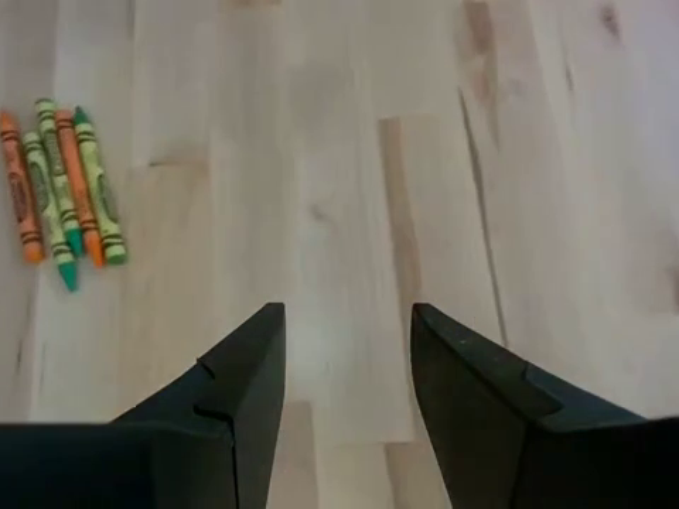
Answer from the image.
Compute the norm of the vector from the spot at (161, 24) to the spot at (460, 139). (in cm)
18
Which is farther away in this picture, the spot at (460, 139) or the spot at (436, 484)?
spot at (460, 139)
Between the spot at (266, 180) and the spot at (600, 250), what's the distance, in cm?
16
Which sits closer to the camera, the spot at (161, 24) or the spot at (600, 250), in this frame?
spot at (600, 250)
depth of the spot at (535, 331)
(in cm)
21
